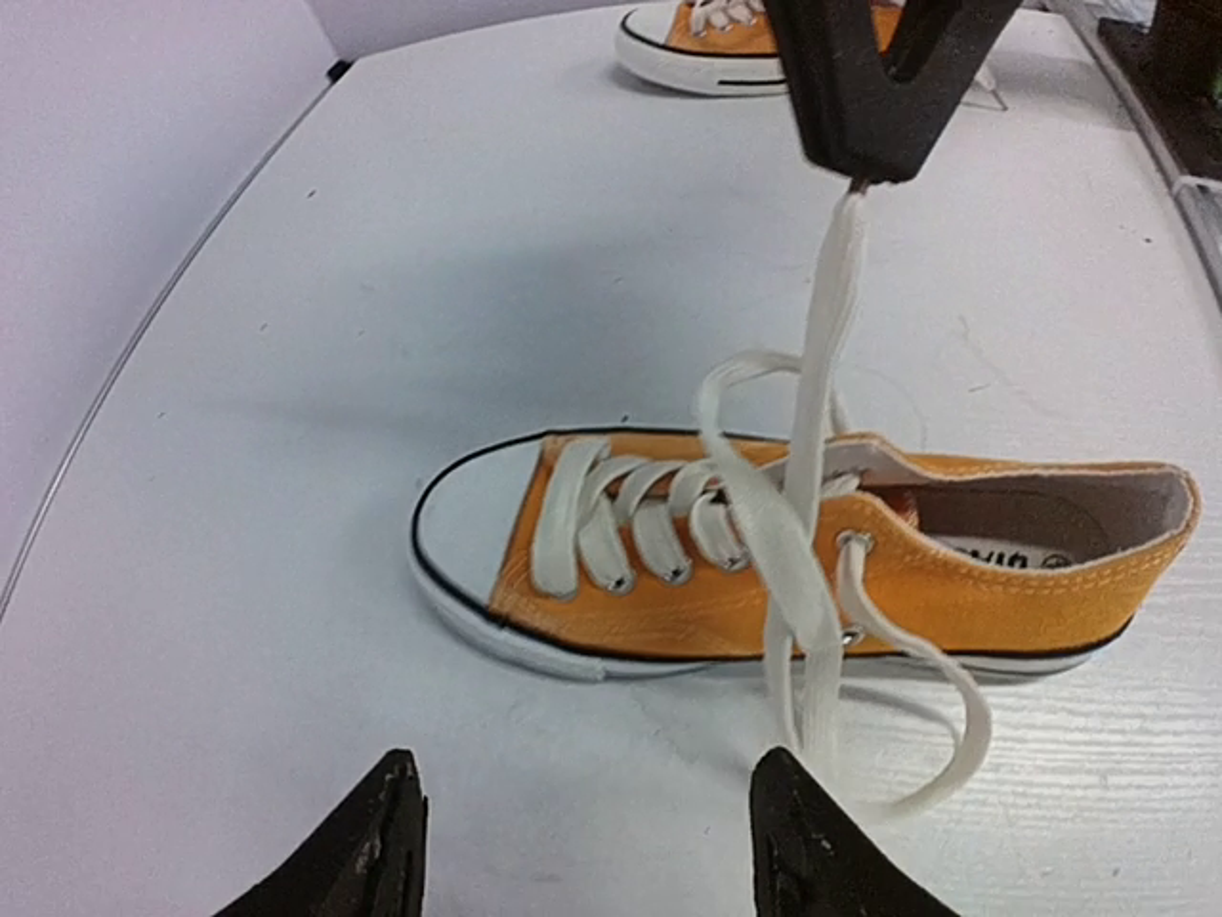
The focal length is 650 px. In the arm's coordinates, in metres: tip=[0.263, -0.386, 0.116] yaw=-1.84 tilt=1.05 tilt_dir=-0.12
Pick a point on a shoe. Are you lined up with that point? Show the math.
Shoe: pixel (697, 46)
Where the gripper would land, going straight down: (686, 801)
Offset right in the picture ≈ 0.051 m
Offset up in the picture ≈ 0.403 m
Picture right, in the arm's axes = (cos(yaw), sin(yaw)) = (cos(-1.84), sin(-1.84)) = (-0.266, -0.964)
Picture up, in the arm's axes = (-sin(yaw), cos(yaw)) = (0.964, -0.266)
Move = offset right × picture right + offset up × picture up = 0.051 × (-0.266, -0.964) + 0.403 × (0.964, -0.266) = (0.375, -0.156) m
New position = tip + move = (0.263, -0.386) + (0.375, -0.156) = (0.638, -0.542) m
Length of the move = √(0.375² + (-0.156)²) = 0.406 m
Lined up (within 0.02 m)? 0.406 ≥ 0.02, so no
